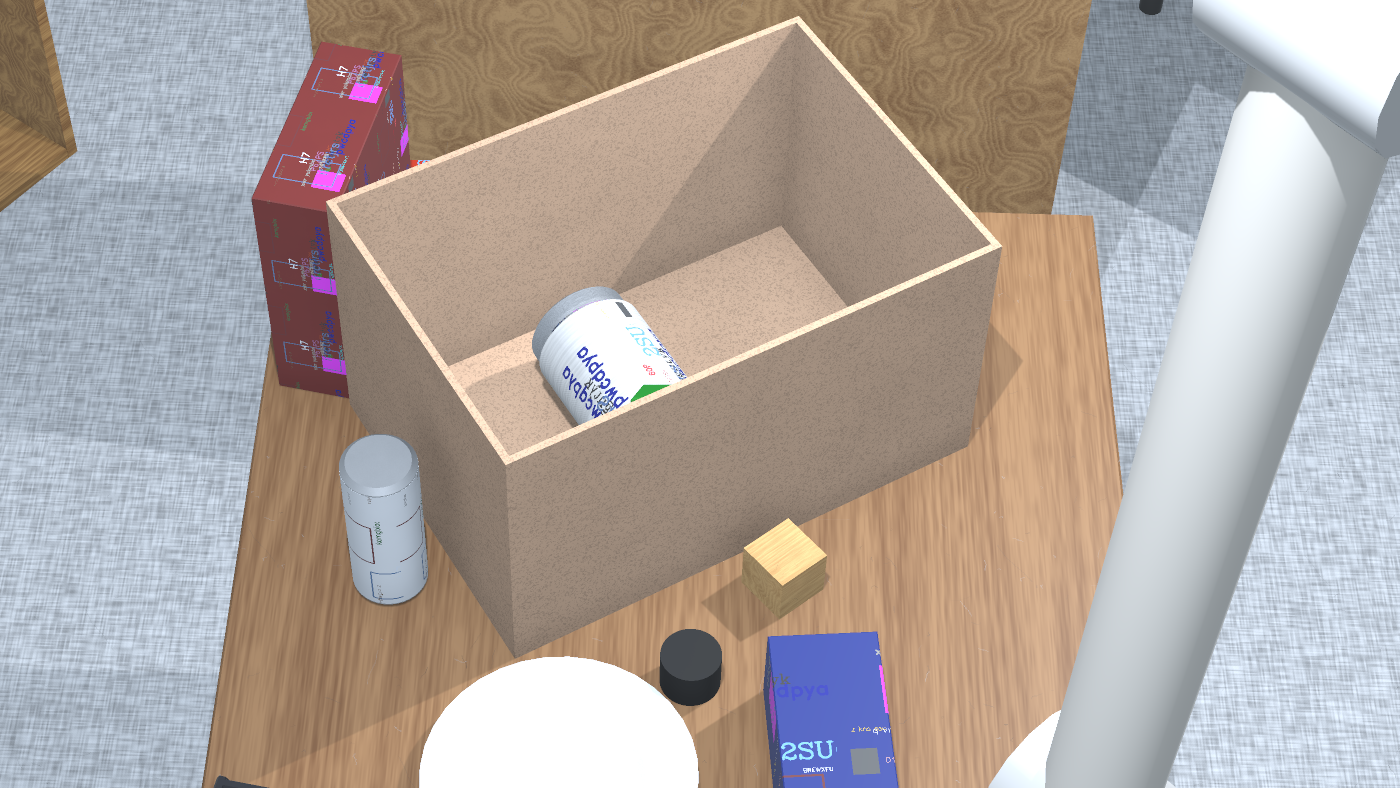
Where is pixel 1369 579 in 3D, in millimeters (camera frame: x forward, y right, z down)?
(2703, 684, 189)

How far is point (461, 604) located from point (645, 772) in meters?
0.19

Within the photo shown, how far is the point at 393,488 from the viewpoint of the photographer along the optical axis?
175.8cm

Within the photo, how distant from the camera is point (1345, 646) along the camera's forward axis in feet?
8.69

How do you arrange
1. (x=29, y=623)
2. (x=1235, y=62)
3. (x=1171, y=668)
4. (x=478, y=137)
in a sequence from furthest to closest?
1. (x=1235, y=62)
2. (x=29, y=623)
3. (x=478, y=137)
4. (x=1171, y=668)

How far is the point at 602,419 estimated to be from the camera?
1.69m

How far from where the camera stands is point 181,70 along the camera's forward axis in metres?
3.12

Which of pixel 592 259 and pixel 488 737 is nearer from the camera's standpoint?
pixel 488 737

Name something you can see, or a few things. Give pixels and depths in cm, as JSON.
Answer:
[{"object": "block", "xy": [783, 568], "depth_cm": 183.7}, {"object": "box", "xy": [294, 189], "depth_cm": 182.8}]

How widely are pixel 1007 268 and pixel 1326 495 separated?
0.83 m

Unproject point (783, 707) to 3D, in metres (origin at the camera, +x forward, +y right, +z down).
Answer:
(1.735, 0.055, 0.205)

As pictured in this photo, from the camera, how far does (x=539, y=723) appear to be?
5.893 ft

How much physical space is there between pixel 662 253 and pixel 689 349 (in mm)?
81

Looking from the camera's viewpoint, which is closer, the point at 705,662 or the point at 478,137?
the point at 705,662

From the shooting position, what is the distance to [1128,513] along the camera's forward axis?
1.33m

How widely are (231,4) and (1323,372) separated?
1.36m

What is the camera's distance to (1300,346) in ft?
3.95

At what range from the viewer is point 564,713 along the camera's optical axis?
1.80m
